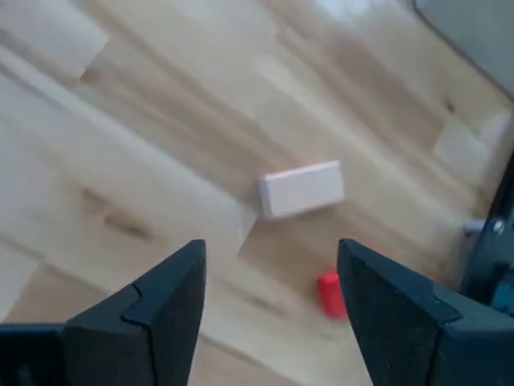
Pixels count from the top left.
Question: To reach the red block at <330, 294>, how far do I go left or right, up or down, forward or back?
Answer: right 54 mm; down 104 mm; forward 119 mm

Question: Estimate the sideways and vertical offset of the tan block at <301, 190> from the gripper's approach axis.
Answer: right 31 mm; down 29 mm

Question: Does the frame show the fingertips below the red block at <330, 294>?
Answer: no

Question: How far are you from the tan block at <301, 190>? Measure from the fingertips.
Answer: roughly 146 mm

